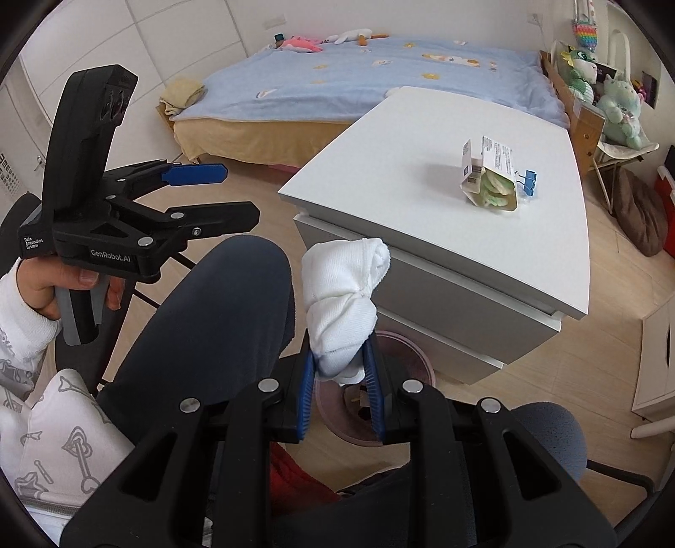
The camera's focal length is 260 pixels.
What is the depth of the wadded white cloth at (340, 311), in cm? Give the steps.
Actual span ≈ 3.1 cm
Edge pixels: (306, 311), (376, 311)
Span in the image = 376 − 306 = 70 px
Distance from the camera = focal length × actual span ÷ span in the image = 260 × 3.1 ÷ 70 = 11.5 cm
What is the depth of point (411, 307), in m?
0.347
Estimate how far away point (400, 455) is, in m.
0.495
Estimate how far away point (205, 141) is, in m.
1.093
